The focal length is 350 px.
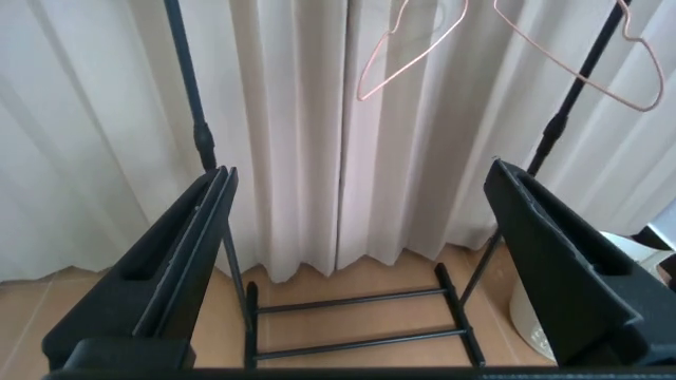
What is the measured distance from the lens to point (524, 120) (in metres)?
1.058

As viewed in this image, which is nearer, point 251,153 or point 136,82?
point 136,82

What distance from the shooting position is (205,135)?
25.05 inches

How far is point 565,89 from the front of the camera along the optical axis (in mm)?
973

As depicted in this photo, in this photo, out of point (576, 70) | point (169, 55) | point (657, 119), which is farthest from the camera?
point (657, 119)

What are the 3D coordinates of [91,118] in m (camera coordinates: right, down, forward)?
(-0.619, -0.184, 0.871)

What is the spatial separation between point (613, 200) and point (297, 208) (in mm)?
1280

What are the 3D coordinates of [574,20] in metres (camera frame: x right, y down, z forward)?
(0.597, -0.426, 0.854)

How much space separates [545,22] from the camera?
0.883 meters

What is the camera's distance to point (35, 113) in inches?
34.25

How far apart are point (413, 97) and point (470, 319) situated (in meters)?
0.875

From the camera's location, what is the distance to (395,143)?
1.042 meters

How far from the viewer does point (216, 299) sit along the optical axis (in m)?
1.329

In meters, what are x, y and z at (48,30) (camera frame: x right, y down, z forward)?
(-0.605, -0.340, 0.723)

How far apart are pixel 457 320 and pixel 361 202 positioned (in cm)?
57.3

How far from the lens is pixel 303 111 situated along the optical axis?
0.957 metres

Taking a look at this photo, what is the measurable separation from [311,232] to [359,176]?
310 millimetres

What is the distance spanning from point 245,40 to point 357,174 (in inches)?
20.12

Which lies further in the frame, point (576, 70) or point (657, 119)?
point (657, 119)

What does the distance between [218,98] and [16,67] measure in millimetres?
448

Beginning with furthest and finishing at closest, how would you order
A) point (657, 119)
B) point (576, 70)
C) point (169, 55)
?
point (657, 119) > point (576, 70) > point (169, 55)

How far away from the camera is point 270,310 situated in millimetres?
1293

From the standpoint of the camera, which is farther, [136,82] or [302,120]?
[302,120]
